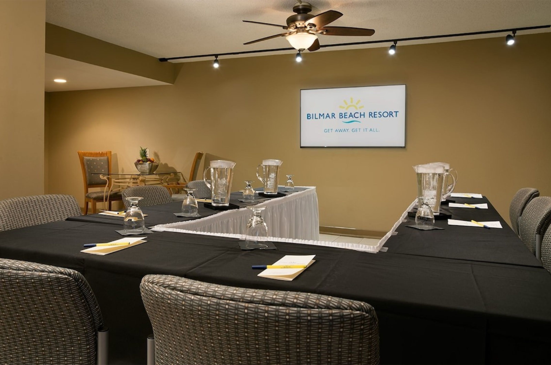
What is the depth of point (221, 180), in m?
2.885
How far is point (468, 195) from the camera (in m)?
3.795
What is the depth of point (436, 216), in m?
2.521
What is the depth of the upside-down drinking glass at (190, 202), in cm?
256.8
